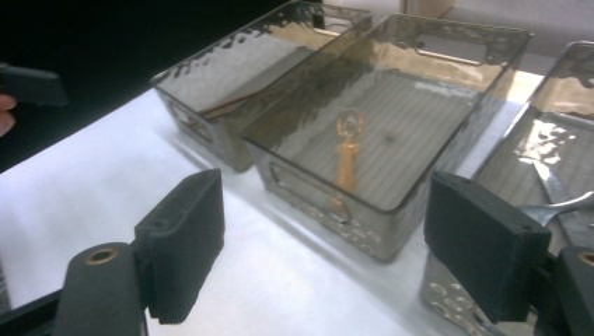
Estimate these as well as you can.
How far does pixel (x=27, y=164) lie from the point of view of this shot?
43.4 cm, roughly.

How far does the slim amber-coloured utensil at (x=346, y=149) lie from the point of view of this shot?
33.1 cm, roughly.

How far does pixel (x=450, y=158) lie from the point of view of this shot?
24.3 cm, roughly.

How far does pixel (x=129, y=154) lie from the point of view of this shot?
40.9 cm, roughly.

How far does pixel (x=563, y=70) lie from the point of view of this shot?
28.9 cm, roughly.

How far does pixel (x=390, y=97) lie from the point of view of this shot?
38.6 cm, roughly.

